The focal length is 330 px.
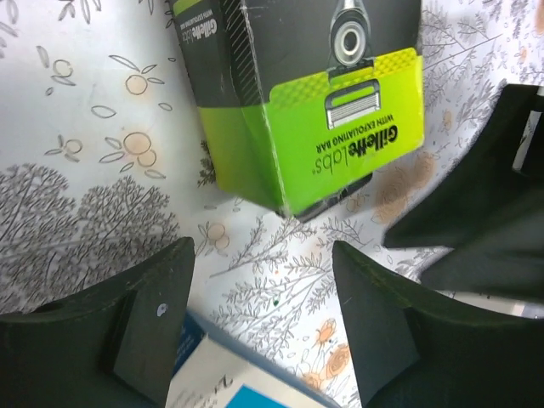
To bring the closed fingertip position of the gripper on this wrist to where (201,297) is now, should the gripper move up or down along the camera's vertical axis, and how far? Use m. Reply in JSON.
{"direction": "down", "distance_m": 0.031}

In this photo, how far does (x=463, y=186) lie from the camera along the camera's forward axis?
197 millimetres

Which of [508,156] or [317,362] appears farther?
[317,362]

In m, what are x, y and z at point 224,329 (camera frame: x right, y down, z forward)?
(-0.024, 0.072, 0.195)

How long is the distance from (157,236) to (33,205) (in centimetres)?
5.1

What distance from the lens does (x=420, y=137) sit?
171mm

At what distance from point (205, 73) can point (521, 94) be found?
177 mm

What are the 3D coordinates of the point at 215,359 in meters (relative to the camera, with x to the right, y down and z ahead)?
(-0.022, 0.069, 0.149)

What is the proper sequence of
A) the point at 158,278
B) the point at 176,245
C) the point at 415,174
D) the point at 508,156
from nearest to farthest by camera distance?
1. the point at 158,278
2. the point at 176,245
3. the point at 508,156
4. the point at 415,174

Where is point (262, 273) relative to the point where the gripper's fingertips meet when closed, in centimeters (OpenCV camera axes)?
(-0.1, 2.2, 5.2)

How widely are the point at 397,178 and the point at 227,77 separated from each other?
186 millimetres

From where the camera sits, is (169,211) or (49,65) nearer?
(49,65)

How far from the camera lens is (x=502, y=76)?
322 mm

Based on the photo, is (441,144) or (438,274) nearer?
(438,274)

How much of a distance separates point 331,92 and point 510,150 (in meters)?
0.13

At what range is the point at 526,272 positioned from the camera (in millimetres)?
164

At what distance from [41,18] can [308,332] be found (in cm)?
22.9

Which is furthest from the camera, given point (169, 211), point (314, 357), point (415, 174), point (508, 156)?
point (415, 174)

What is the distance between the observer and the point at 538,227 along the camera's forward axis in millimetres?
153

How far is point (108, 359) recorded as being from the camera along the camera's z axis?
2.82 inches

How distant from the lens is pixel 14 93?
11.6 centimetres

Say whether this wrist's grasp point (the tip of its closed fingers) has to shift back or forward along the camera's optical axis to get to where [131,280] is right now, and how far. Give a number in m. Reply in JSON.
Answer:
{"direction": "back", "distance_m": 0.055}

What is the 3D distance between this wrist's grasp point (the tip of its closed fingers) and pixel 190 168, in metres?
0.05

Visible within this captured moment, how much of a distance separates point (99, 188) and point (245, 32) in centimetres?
8.6

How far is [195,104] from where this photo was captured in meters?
0.15

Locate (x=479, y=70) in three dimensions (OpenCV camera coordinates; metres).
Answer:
(0.192, -0.122, 0.294)

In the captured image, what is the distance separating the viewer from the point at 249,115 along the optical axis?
0.380ft
